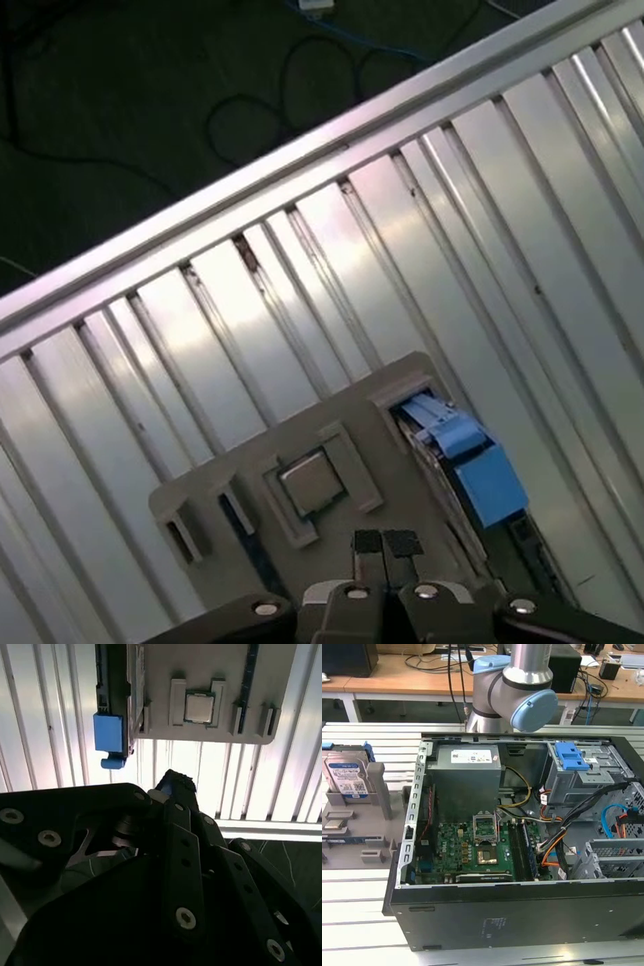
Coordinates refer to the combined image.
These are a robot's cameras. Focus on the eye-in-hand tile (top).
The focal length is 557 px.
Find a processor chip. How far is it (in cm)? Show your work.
Position in the image: (311, 483)
Edges: (288, 497), (334, 471)
Span in pixels = sqrt((334 - 288)^2 + (497 - 471)^2) = 53 px
Real span: about 3.4 cm
Distance from the camera = focal length * real span / span in pixels = 557 * 3.4 / 53 = 35.7 cm
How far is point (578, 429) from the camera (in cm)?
38.1
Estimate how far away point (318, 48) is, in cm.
120.1
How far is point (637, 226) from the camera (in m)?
0.381
